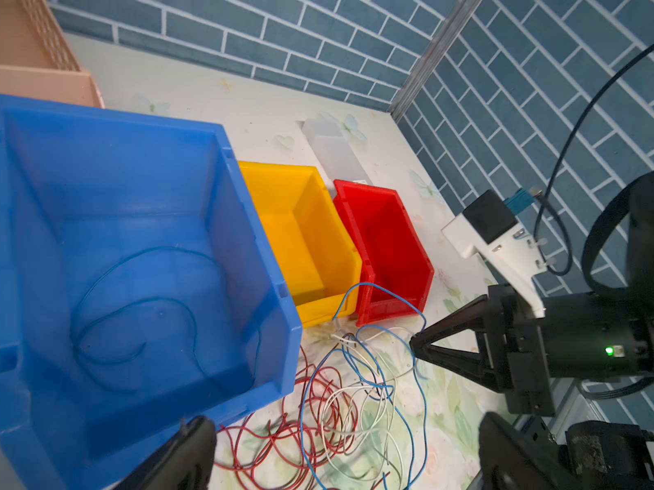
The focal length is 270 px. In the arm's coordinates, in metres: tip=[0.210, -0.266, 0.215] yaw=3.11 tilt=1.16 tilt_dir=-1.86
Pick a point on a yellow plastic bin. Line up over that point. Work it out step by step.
Yellow plastic bin: at (314, 249)
Where the gripper would land: (227, 450)
Offset right in the picture ~ 0.059 m
Offset up in the picture ~ 0.215 m
Picture right, in the arm's axes = (cos(yaw), sin(yaw)) = (cos(3.11), sin(3.11)) = (-1.000, 0.032)
Picture up, in the arm's axes = (-sin(yaw), cos(yaw)) = (-0.032, -1.000)
Move = offset right * picture right + offset up * picture up = 0.059 * (-1.000, 0.032) + 0.215 * (-0.032, -1.000) = (-0.066, -0.213) m
New position = tip + move = (0.210, -0.266) + (-0.066, -0.213) = (0.144, -0.479) m
Length of the move = sqrt((-0.066)**2 + (-0.213)**2) = 0.223 m
Already lined up (within 0.02 m)? 0.223 >= 0.02, so no
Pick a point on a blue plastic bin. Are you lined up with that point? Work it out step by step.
Blue plastic bin: at (104, 186)
Where the gripper would land: (227, 450)
Offset right in the picture ~ -0.158 m
Offset up in the picture ~ 0.183 m
Picture right, in the arm's axes = (cos(yaw), sin(yaw)) = (cos(3.11), sin(3.11)) = (-1.000, 0.032)
Picture up, in the arm's axes = (-sin(yaw), cos(yaw)) = (-0.032, -1.000)
Move = offset right * picture right + offset up * picture up = -0.158 * (-1.000, 0.032) + 0.183 * (-0.032, -1.000) = (0.152, -0.188) m
New position = tip + move = (0.210, -0.266) + (0.152, -0.188) = (0.362, -0.454) m
Length of the move = sqrt(0.152**2 + (-0.188)**2) = 0.242 m
Lined up (within 0.02 m)? 0.242 >= 0.02, so no
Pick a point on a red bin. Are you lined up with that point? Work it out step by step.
Red bin: at (374, 217)
Where the gripper would land: (227, 450)
Offset right in the picture ~ 0.151 m
Offset up in the picture ~ 0.300 m
Picture right, in the arm's axes = (cos(yaw), sin(yaw)) = (cos(3.11), sin(3.11)) = (-1.000, 0.032)
Picture up, in the arm's axes = (-sin(yaw), cos(yaw)) = (-0.032, -1.000)
Move = offset right * picture right + offset up * picture up = 0.151 * (-1.000, 0.032) + 0.300 * (-0.032, -1.000) = (-0.161, -0.295) m
New position = tip + move = (0.210, -0.266) + (-0.161, -0.295) = (0.049, -0.561) m
Length of the move = sqrt((-0.161)**2 + (-0.295)**2) = 0.336 m
Lined up (within 0.02 m)? 0.336 >= 0.02, so no
